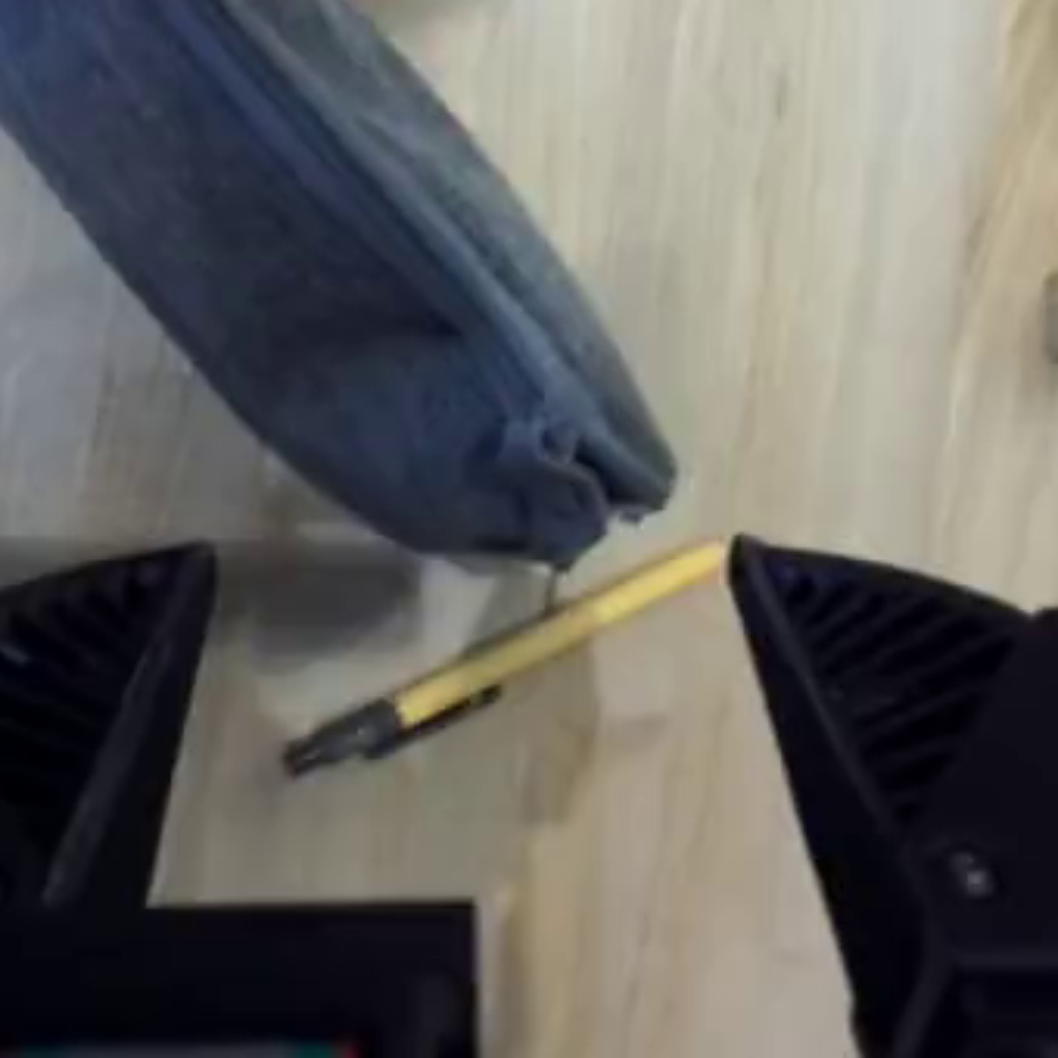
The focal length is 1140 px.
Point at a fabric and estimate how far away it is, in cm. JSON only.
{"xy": [297, 206], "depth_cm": 23.2}
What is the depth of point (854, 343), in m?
0.376
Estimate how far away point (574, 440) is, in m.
0.245
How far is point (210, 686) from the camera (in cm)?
30.8
